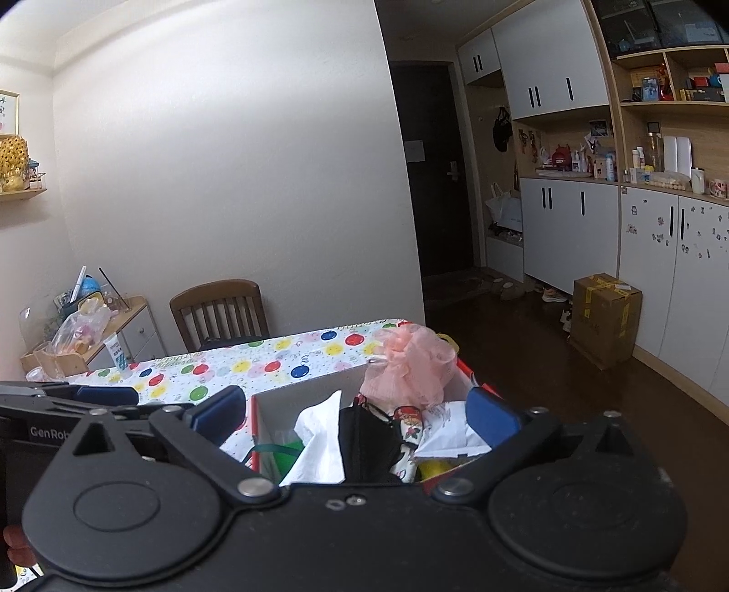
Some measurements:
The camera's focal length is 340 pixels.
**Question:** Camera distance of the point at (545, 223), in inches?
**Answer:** Roughly 83 inches.

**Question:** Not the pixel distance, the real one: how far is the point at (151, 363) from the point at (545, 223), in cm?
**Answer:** They're about 243 centimeters apart.

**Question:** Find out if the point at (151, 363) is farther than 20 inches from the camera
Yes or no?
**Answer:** yes

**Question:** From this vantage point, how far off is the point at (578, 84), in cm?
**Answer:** About 132 centimeters.

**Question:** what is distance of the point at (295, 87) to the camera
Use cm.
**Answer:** Approximately 117 centimeters.

